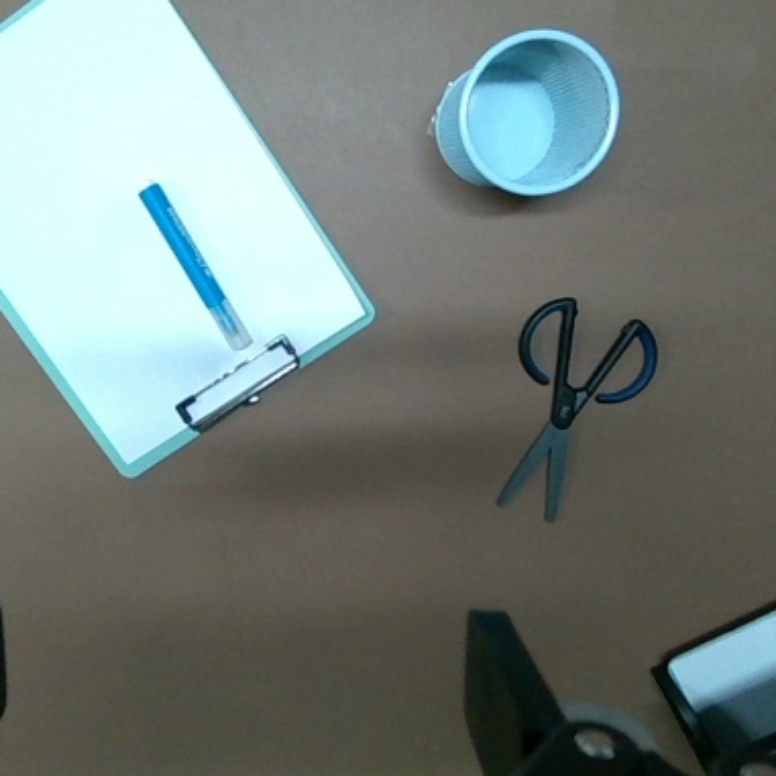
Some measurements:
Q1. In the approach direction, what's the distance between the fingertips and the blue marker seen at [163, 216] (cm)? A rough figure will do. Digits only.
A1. 39

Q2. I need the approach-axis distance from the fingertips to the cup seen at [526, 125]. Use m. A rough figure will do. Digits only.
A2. 0.38

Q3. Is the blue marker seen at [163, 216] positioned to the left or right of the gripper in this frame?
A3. left

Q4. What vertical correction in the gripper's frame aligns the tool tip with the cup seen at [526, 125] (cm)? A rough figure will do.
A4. up by 16

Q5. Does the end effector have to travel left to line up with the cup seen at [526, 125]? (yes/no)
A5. No.

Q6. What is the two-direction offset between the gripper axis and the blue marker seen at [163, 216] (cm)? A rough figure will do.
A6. left by 7, up by 10

